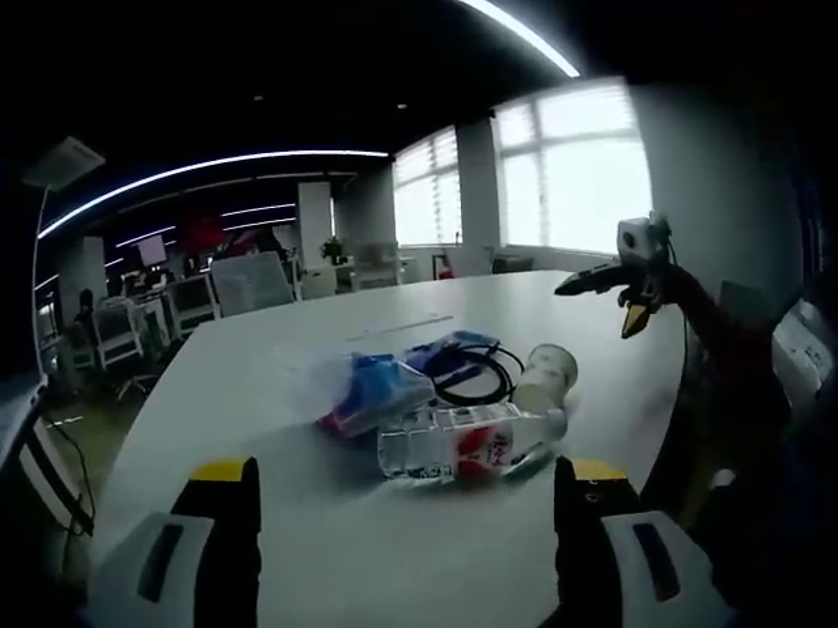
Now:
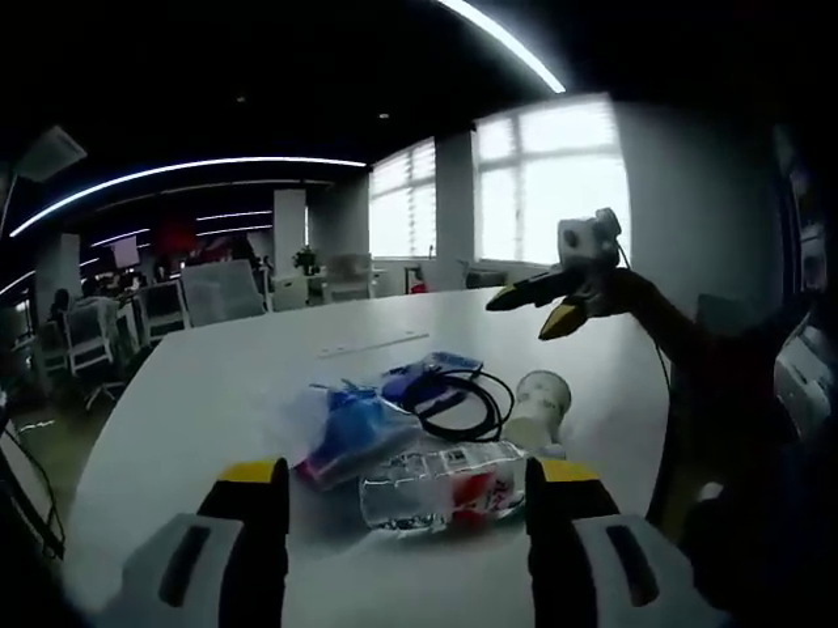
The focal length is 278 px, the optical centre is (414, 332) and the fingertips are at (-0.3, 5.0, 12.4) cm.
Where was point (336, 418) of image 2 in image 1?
[359, 376]
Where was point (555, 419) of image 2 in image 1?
[560, 387]
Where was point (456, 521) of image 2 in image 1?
[461, 472]
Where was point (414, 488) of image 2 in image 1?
[424, 439]
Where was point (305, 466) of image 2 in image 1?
[332, 416]
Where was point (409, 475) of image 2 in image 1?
[420, 427]
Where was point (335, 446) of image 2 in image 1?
[358, 400]
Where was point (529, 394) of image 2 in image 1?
[535, 364]
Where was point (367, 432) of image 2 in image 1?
[385, 389]
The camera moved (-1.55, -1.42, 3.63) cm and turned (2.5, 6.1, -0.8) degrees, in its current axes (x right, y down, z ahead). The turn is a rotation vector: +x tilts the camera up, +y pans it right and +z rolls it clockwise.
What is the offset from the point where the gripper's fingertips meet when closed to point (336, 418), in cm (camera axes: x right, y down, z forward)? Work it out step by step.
In image 1: (359, 376)
Lens distortion: too large to triangulate
Depth ≈ 18.3 cm
Right of the camera ≈ -5.5 cm
Down from the camera ≈ 6.1 cm
Offset = (right, down, depth) − fingertips = (-5.5, 6.1, 18.3) − (-0.3, 5.0, 12.4) = (-5.2, 1.1, 5.9) cm
Is that point where the fingertips would close? no
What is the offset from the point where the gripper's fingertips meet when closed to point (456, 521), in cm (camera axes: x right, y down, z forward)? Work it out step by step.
In image 1: (461, 472)
Lens distortion: too large to triangulate
Depth ≈ 17.4 cm
Right of the camera ≈ 3.2 cm
Down from the camera ≈ 14.4 cm
Offset = (right, down, depth) − fingertips = (3.2, 14.4, 17.4) − (-0.3, 5.0, 12.4) = (3.5, 9.4, 5.0) cm
Is that point where the fingertips would close? no
